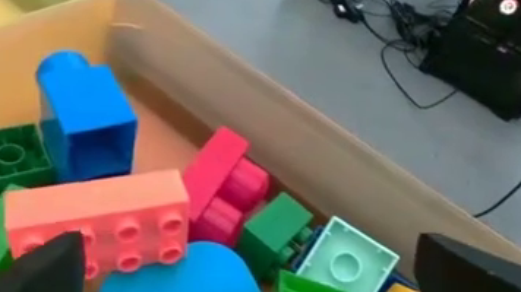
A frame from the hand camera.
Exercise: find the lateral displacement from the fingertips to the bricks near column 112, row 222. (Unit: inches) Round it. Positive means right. -2
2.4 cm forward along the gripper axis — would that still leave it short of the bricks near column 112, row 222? yes
